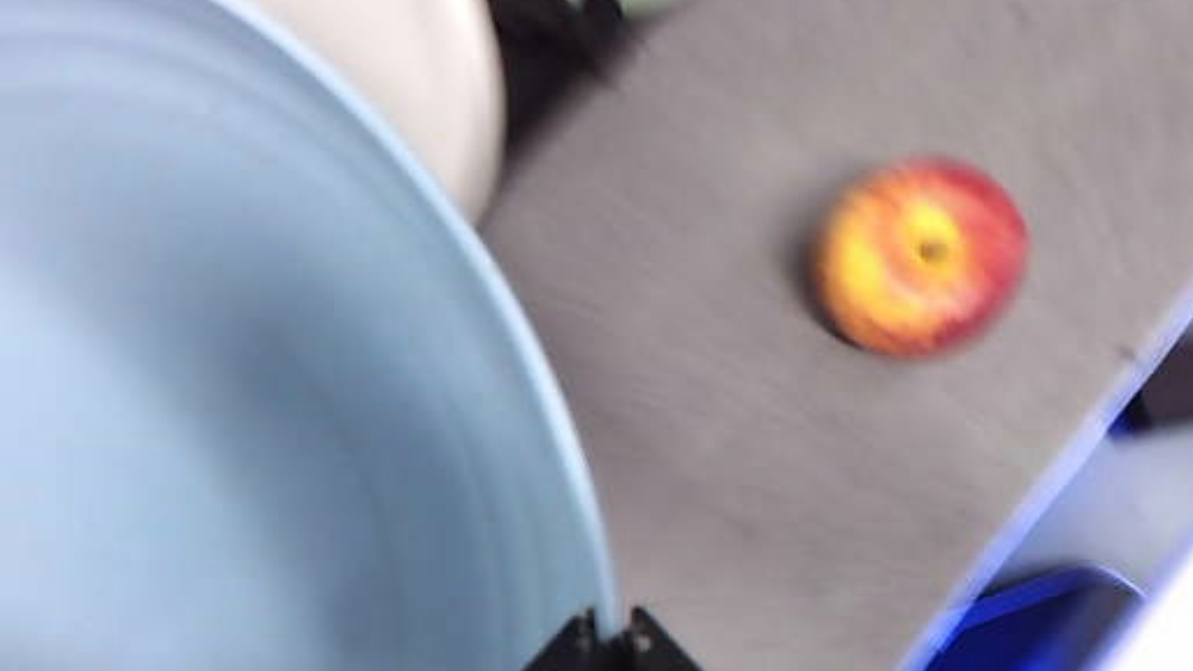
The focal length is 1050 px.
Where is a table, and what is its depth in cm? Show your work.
Location: (781, 456)
Edges: (690, 12), (1137, 370)
Apparent size = sqrt((1137 - 690)^2 + (370 - 12)^2) = 573 px
Actual size ≈ 24.4 cm
Distance = focal length * actual size / apparent size = 1050 * 24.4 / 573 = 44.7 cm
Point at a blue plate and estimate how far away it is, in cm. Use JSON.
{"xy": [156, 477], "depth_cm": 18.3}
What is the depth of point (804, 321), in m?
0.427
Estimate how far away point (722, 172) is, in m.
0.451
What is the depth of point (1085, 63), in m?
0.447
